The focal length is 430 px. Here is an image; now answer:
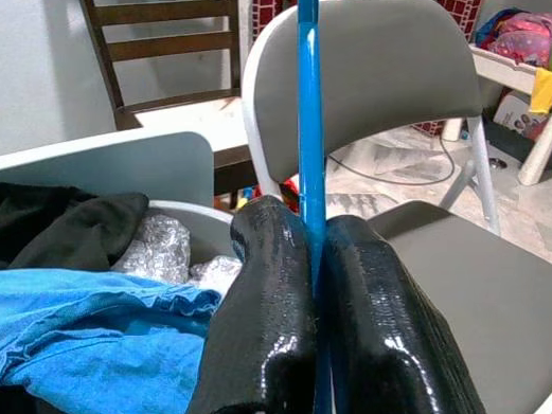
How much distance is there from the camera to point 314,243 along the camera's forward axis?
0.093 metres

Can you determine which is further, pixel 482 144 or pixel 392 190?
pixel 392 190

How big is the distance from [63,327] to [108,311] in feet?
0.097

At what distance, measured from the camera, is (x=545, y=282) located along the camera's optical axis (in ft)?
2.141

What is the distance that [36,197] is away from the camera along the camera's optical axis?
0.406 meters

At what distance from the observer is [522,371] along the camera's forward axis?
20.36 inches

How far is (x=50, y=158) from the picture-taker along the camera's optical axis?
42.7 cm

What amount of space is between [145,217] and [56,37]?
835 millimetres

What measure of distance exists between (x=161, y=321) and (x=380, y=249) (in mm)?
257

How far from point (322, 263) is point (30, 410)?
246mm

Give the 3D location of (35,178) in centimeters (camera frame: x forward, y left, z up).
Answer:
(42.6, 24.0, 2.9)

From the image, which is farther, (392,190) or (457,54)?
(392,190)

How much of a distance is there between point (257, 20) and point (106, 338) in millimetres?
1176

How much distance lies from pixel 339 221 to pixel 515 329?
0.599m

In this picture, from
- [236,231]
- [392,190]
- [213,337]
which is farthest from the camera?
[392,190]

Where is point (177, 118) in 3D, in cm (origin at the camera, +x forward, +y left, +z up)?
(104.0, 23.6, 21.7)

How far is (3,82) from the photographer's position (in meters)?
1.031

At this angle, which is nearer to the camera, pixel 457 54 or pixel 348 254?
pixel 348 254

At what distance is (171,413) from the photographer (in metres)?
0.237

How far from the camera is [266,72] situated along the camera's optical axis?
0.514 m

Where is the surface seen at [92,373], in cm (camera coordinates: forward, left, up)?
(24.9, 10.8, -9.9)

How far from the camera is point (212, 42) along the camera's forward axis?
1151 millimetres

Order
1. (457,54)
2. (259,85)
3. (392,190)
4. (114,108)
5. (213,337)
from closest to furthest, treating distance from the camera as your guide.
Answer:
1. (213,337)
2. (259,85)
3. (457,54)
4. (114,108)
5. (392,190)
